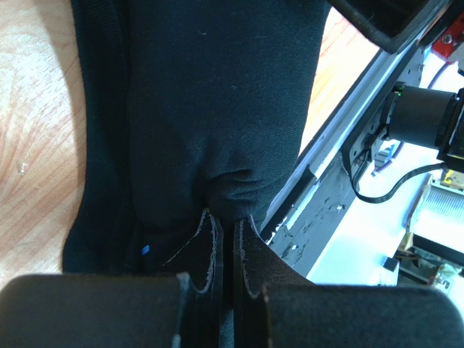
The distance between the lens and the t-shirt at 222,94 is 5 inches.
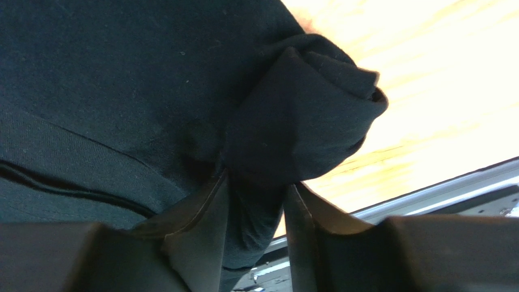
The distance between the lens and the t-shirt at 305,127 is 5 inches.
